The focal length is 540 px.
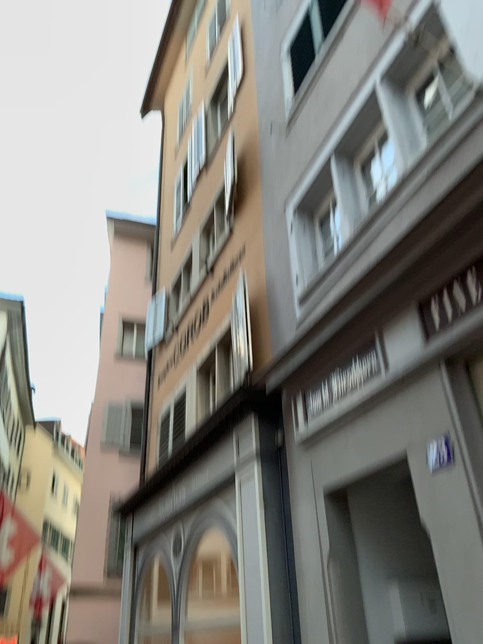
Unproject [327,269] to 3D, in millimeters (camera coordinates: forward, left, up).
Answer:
(4523, -732, 391)

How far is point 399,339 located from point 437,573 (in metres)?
1.36

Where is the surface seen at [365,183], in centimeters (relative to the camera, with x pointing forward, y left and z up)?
(466, -108, 115)

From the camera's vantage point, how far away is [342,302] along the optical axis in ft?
11.9

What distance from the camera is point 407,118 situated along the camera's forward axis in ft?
13.4

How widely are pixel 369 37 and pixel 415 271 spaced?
228cm

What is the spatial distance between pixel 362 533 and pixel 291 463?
841 millimetres

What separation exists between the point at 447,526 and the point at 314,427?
156 centimetres

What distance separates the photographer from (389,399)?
354cm

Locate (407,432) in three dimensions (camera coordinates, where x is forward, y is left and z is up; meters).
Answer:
(3.33, -1.04, -0.73)

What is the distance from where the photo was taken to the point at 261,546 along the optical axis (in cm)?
464

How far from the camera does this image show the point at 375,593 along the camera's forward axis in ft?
12.9

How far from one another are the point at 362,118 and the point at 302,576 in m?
3.81

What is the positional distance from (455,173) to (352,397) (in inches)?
65.6

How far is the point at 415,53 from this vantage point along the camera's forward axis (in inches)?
158

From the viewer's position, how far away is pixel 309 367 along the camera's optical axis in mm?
4434

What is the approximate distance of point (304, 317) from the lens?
467cm

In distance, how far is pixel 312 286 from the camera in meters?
4.77
